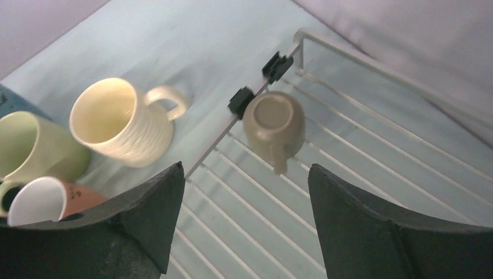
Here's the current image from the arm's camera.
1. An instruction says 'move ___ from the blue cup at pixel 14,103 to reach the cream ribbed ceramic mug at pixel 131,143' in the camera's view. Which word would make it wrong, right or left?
left
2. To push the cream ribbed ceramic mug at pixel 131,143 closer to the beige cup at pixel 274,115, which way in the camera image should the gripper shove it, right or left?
right
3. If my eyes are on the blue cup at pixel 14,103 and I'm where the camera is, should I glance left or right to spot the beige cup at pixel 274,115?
right
